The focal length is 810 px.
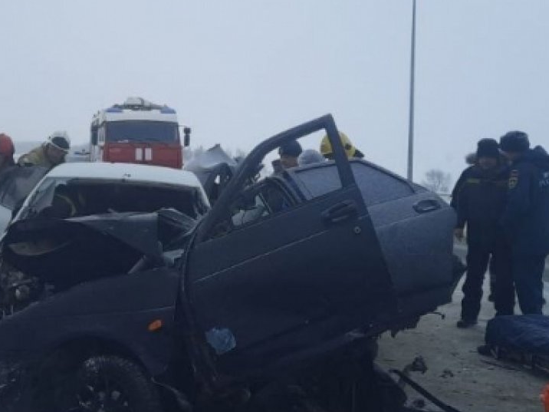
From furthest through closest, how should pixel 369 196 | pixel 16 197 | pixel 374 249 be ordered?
pixel 16 197, pixel 369 196, pixel 374 249

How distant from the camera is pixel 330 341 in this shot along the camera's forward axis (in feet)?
15.3

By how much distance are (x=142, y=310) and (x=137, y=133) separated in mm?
15542

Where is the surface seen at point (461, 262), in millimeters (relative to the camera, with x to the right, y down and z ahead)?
(1374, 417, 6072)

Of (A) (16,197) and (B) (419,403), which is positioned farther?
(A) (16,197)

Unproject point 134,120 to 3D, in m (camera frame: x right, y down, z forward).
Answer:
(-3.44, -2.09, 19.78)

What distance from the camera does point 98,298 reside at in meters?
4.69

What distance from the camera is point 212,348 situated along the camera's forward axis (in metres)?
4.64

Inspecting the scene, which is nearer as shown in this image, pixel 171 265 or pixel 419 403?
pixel 171 265

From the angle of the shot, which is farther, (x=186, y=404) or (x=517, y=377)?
(x=517, y=377)

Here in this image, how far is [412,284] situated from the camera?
196 inches

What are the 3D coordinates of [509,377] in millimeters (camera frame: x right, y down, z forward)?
(1925, 1405, 6817)

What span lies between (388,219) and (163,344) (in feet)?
5.37

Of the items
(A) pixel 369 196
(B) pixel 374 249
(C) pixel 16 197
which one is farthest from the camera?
(C) pixel 16 197

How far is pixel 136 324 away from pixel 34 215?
212 cm

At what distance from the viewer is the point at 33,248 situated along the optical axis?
513cm

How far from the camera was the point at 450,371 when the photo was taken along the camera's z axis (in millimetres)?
6963

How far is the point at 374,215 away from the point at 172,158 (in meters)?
15.0

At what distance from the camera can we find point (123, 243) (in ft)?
16.2

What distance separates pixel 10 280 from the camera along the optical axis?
539cm

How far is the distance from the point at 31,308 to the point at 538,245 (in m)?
4.97

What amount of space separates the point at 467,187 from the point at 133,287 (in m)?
4.95

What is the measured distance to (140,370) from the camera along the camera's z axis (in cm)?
454
